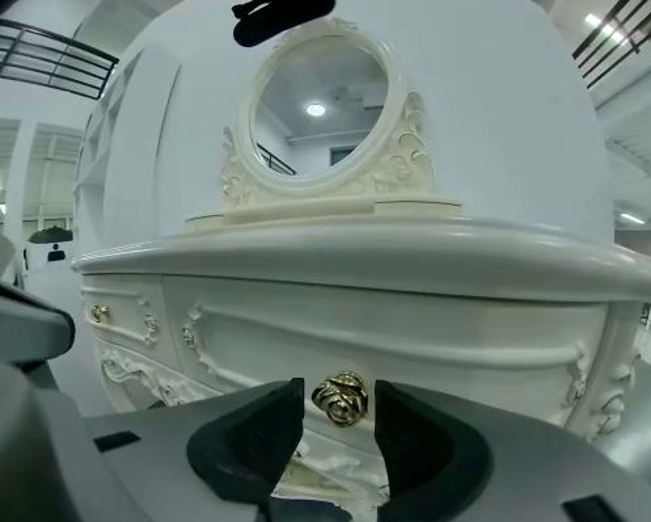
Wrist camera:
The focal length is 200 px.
[INFO] depth of the white dressing table at pixel (349,276): 3.4 inches.
[INFO] pixel (194,319) depth estimate: 6.2 inches.
[INFO] sensor-to-pixel (410,123) distance: 17.2 inches.
